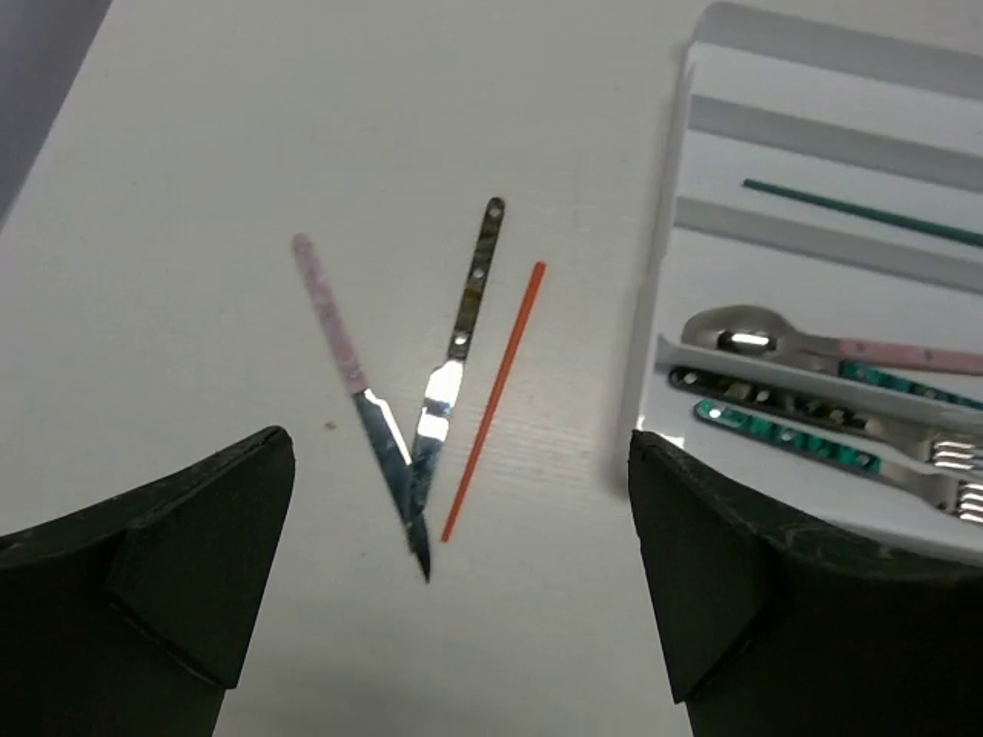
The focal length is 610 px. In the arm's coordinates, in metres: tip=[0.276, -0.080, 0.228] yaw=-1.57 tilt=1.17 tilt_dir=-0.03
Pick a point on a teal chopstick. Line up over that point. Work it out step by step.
Teal chopstick: pixel (954, 234)
Where the gripper would land: (448, 506)
Error right in the picture ≈ 0.345 m
Error up in the picture ≈ 0.185 m
Picture right, in the arm's axes = (cos(yaw), sin(yaw)) = (cos(-1.57), sin(-1.57)) = (0.001, -1.000)
Picture up, in the arm's axes = (-sin(yaw), cos(yaw)) = (1.000, 0.001)
Move = error right × picture right + error up × picture up = 0.345 × (0.001, -1.000) + 0.185 × (1.000, 0.001) = (0.185, -0.345) m
Goal = tip + move = (0.276, -0.080) + (0.185, -0.345) = (0.461, -0.425) m
Length of the move = √(0.185² + (-0.345)²) = 0.391 m
Lined up before moving (within 0.02 m)? 0.391 ≥ 0.02, so no
